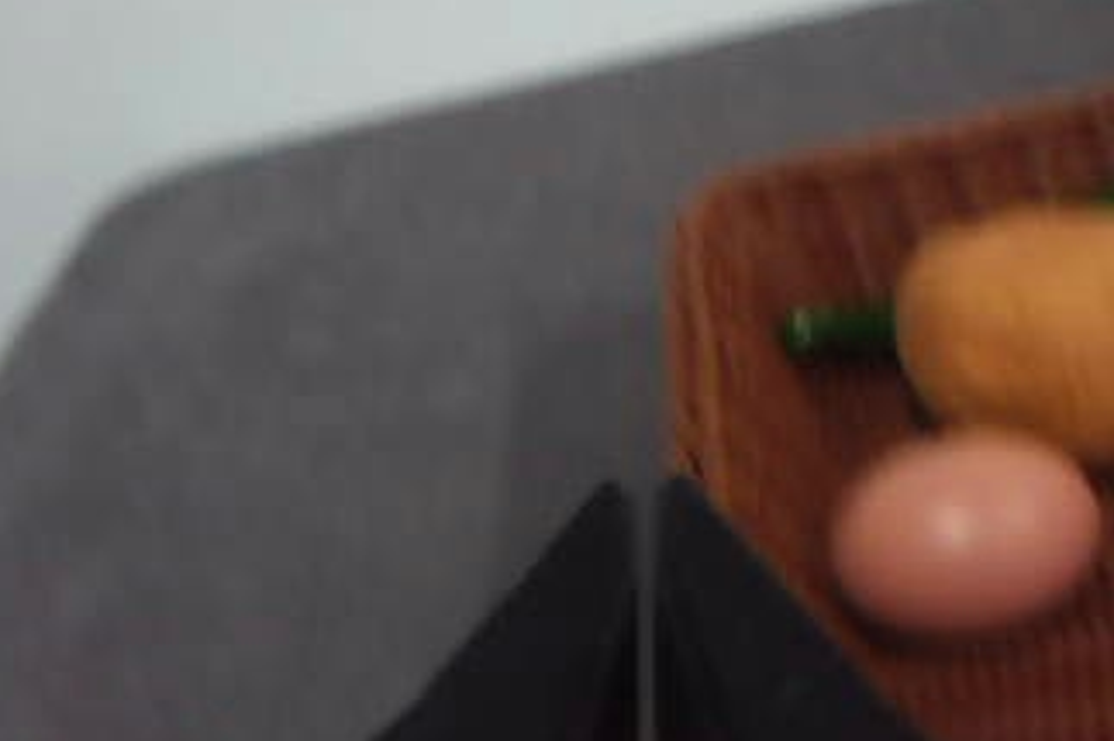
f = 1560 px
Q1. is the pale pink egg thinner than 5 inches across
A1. yes

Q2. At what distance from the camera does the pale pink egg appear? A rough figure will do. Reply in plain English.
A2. Around 13 inches.

